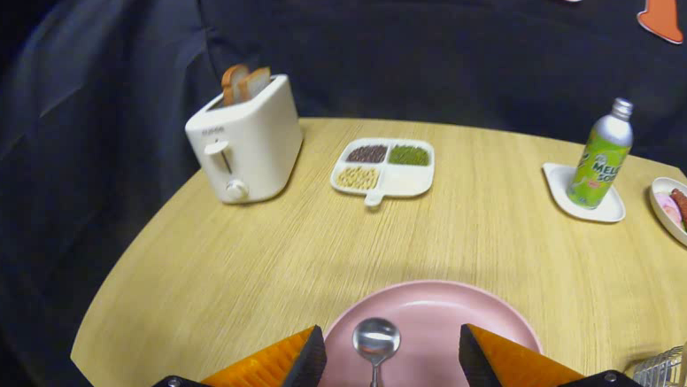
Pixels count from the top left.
The camera's distance to the spot at pixel (546, 257) comes out to 29 cm.
Of the spot at pixel (605, 138) and the spot at pixel (191, 48), the one with the larger depth is the spot at pixel (191, 48).
Relative to the camera, the spot at pixel (505, 44) sits at a depth of 48 cm.
The segment joining the spot at pixel (546, 257) and the spot at pixel (191, 48) has a length of 99 cm.
For the spot at pixel (474, 376) versus the spot at pixel (483, 83), closer to the camera is the spot at pixel (474, 376).
The spot at pixel (367, 251) is at a depth of 35 cm.
The distance from the spot at pixel (474, 376) to the spot at pixel (605, 138) is 38 cm.
